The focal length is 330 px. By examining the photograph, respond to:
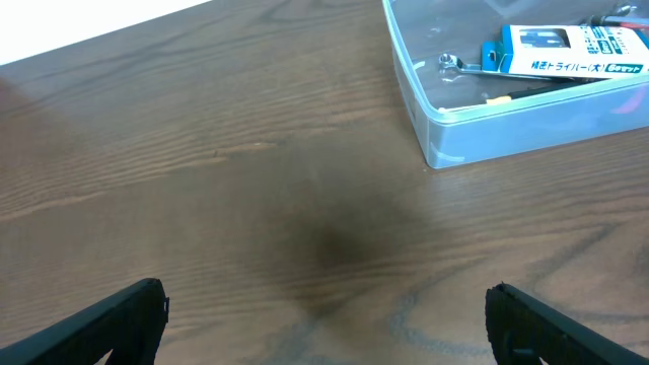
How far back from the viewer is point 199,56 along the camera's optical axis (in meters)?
0.502

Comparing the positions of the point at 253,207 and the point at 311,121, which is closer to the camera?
the point at 253,207

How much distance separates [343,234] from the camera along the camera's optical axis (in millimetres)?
321

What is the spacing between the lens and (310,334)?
28.3 centimetres

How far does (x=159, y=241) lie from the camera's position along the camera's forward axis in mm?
356

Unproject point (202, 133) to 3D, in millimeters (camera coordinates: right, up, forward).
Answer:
(-160, 64, 422)

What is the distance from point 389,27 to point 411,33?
5.41 inches

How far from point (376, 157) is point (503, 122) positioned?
13.2 cm

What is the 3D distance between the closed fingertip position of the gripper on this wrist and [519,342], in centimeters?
5.1

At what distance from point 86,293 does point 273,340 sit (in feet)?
0.703

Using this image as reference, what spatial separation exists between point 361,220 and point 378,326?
9.8 centimetres

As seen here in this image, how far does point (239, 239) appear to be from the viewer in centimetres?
33.9

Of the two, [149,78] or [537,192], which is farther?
[149,78]

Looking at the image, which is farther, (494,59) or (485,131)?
(494,59)

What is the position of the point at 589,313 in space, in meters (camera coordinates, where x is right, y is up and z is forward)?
(0.203, -0.101, 0.252)

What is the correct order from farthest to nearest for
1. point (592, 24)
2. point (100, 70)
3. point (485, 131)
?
1. point (100, 70)
2. point (592, 24)
3. point (485, 131)

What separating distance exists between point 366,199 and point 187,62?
0.365m

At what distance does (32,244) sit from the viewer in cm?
38.7

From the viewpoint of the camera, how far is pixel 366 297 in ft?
0.947

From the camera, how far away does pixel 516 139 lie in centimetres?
29.2

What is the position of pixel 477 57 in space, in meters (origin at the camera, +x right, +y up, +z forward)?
(0.179, 0.150, 0.390)

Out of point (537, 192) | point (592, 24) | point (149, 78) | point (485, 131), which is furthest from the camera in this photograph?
point (149, 78)

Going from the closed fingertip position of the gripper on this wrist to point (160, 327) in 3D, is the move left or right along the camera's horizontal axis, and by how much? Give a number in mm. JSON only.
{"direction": "left", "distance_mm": 47}

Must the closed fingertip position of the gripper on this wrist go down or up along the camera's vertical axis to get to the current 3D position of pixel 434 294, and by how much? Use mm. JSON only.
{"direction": "down", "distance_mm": 61}

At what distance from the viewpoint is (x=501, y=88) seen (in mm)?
362

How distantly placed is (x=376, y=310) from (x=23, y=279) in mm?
392

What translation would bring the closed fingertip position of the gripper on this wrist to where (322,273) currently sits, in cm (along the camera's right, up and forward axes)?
(-0.2, -5.0, 21.1)
